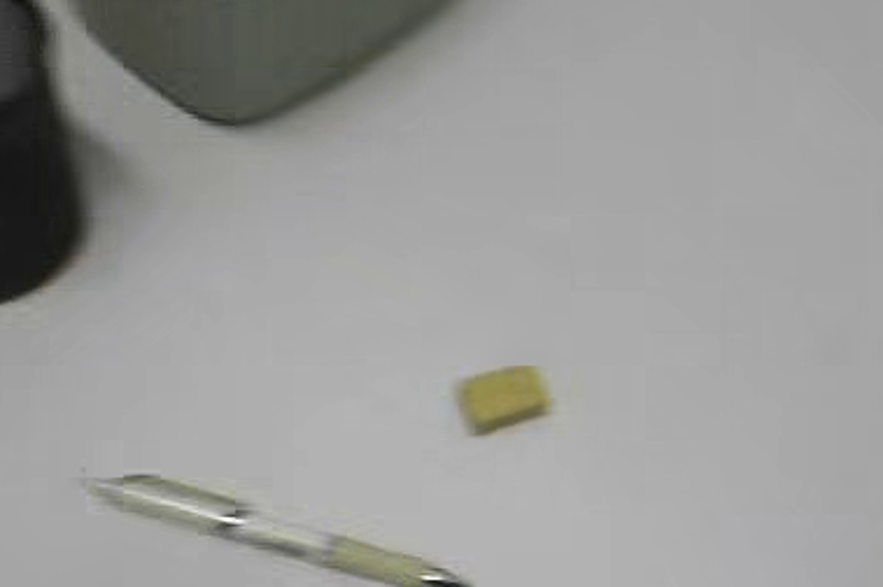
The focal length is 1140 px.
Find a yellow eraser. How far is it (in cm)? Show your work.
Pixel: (502, 397)
Edge pixels: (463, 410), (543, 384)
Apparent span = √((543 − 463)² + (410 − 384)²) = 84 px
Actual span ≈ 3.3 cm
Depth = focal length × actual span / apparent span = 1140 × 3.3 / 84 = 44.8 cm
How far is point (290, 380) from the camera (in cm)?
45.1
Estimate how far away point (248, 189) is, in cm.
49.4
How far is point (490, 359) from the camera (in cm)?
46.2
